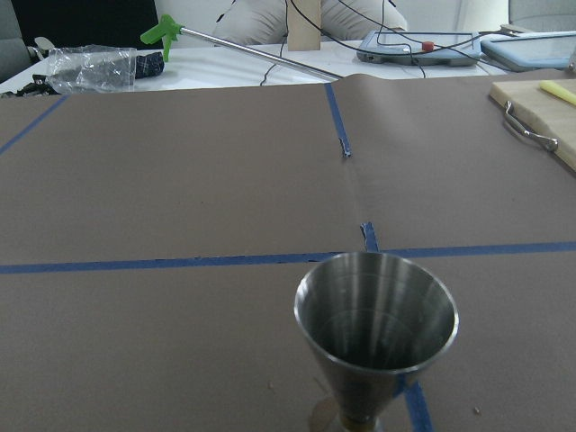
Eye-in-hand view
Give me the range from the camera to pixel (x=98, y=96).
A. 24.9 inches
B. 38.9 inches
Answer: A. 24.9 inches
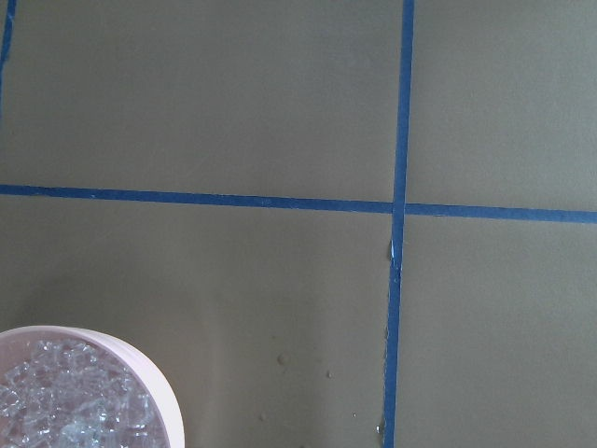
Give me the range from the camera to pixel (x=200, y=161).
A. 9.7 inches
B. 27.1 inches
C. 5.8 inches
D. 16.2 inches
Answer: D. 16.2 inches
